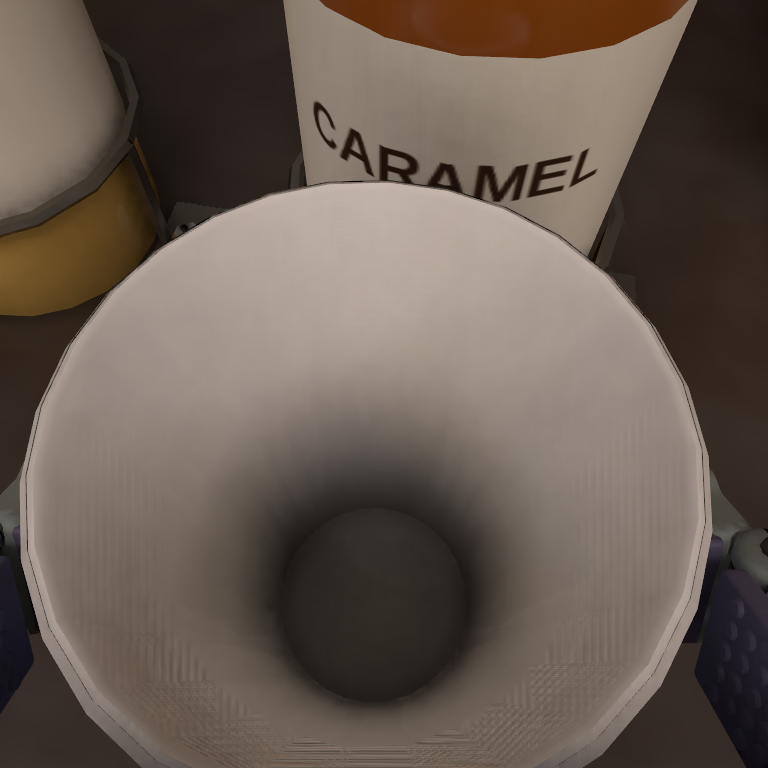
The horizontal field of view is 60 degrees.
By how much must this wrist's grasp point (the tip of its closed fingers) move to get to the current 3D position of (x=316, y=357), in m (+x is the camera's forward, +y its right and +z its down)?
(0.006, -0.012, -0.029)

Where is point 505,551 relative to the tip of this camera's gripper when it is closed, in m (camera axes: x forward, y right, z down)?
(0.024, 0.032, 0.018)

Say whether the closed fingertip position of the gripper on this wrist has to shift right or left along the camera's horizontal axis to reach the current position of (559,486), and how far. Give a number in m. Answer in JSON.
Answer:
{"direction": "right", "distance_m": 0.037}

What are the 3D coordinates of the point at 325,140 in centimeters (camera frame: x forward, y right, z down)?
(15.8, -1.4, -5.7)

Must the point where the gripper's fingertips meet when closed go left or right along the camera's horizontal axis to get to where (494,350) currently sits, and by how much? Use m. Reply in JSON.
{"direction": "right", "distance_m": 0.024}

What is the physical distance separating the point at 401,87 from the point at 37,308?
0.580ft

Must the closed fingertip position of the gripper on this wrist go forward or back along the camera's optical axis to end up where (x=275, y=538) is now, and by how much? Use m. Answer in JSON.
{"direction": "forward", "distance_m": 0.047}

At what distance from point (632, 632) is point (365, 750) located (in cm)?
4.6

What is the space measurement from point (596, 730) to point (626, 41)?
113mm

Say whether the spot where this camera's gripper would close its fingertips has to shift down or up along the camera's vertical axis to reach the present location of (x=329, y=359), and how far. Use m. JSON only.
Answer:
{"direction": "up", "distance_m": 0.028}

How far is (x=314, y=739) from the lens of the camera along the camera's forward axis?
0.106m

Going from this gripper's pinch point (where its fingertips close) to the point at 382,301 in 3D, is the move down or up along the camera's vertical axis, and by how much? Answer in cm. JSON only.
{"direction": "up", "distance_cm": 3.9}

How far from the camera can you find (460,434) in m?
0.160

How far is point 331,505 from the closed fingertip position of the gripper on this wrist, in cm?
6.7

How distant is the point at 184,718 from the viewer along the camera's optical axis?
8.2 centimetres

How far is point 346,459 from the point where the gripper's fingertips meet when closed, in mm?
46

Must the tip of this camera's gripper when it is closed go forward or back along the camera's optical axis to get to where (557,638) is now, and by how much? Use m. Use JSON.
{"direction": "back", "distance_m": 0.029}

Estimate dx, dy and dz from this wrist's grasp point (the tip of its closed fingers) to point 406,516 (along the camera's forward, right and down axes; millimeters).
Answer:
(72, 10, 19)

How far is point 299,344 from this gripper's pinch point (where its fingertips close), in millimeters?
35

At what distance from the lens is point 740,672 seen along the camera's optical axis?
97 millimetres
